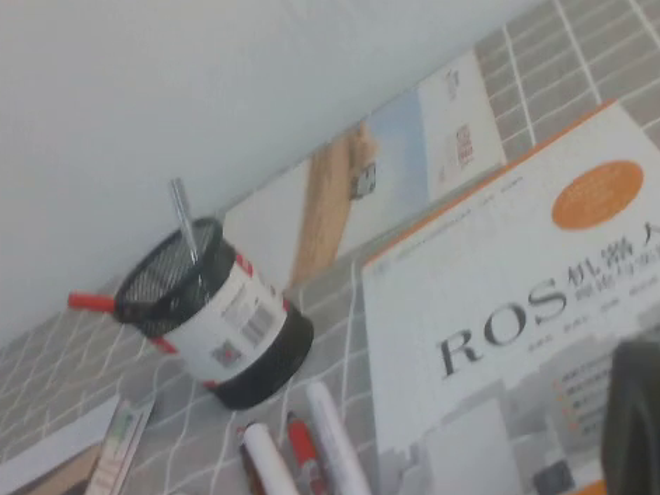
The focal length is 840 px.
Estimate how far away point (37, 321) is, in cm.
97.5
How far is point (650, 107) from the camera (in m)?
0.496
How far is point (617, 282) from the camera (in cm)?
38.2
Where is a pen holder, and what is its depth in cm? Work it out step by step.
Position in the image: (209, 316)
Endpoints: (149, 252), (282, 385)
Size in the image = √((282 − 149)² + (385 − 252)²) = 188 px
Actual size ≈ 12.3 cm
Distance from the camera = focal length × actual size ÷ size in the image = 840 × 12.3 ÷ 188 = 55.0 cm
